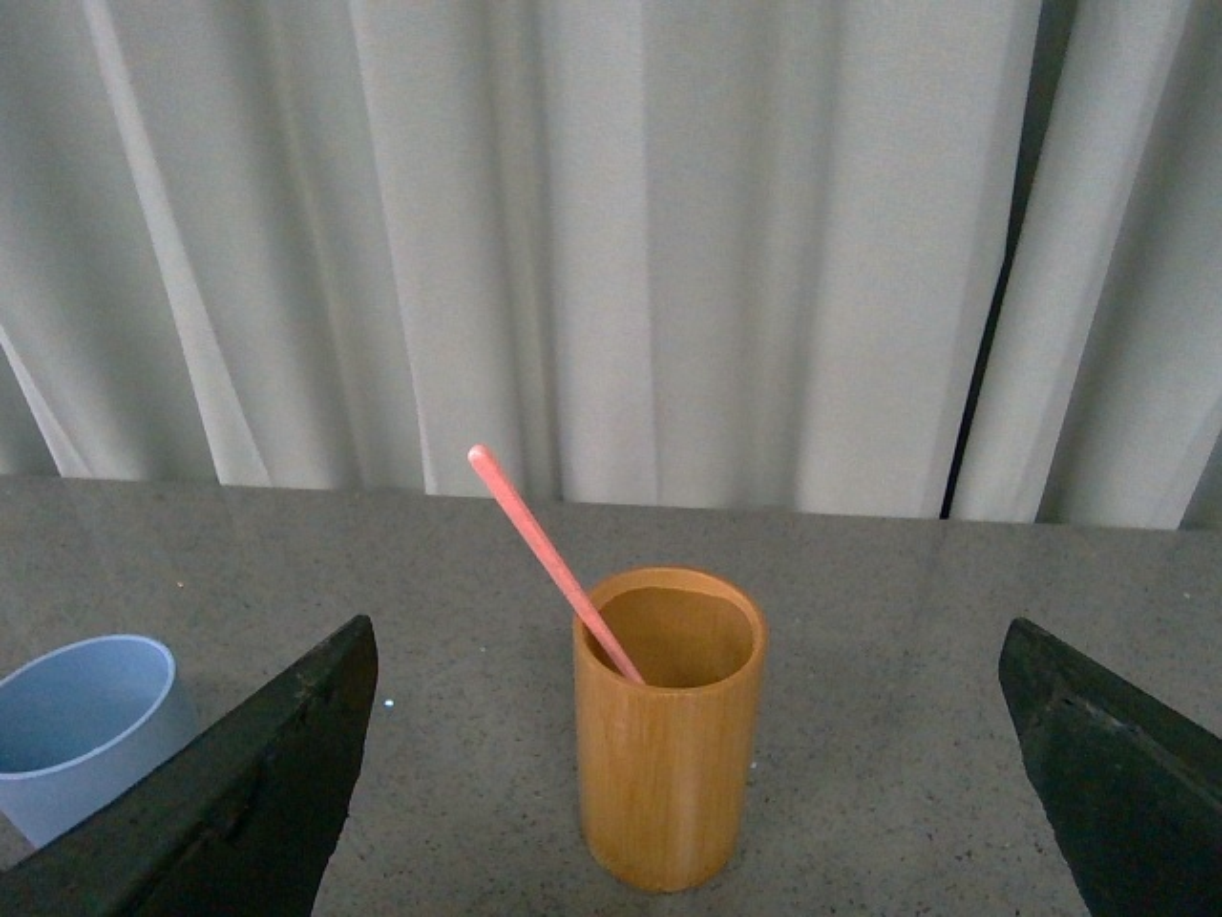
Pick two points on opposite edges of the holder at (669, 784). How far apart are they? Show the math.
Actual size ≈ 7.6 cm
Edges: (577, 730), (755, 730)
Size in the image = 755 − 577 = 178 px
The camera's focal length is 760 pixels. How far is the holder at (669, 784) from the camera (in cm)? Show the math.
Depth = focal length × actual size ÷ size in the image = 760 × 7.6 ÷ 178 = 32.4 cm
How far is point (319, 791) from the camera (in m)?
0.084
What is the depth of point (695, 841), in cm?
33.9
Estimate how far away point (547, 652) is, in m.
0.496
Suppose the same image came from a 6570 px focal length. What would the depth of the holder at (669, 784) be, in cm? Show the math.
Depth = focal length × actual size ÷ size in the image = 6570 × 7.6 ÷ 178 = 280.5 cm
